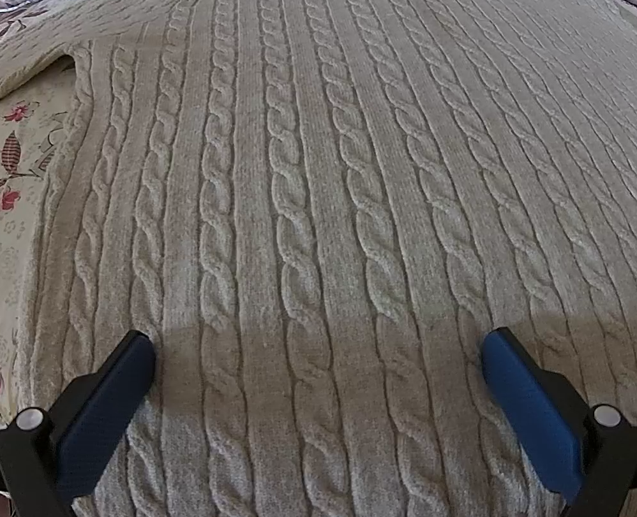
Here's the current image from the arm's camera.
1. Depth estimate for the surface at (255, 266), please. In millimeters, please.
The surface at (255, 266) is at a depth of 125 mm.
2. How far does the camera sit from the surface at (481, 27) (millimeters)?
The depth of the surface at (481, 27) is 211 mm.
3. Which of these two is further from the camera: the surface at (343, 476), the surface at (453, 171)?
Of the surface at (343, 476) and the surface at (453, 171), the one with the larger depth is the surface at (453, 171).
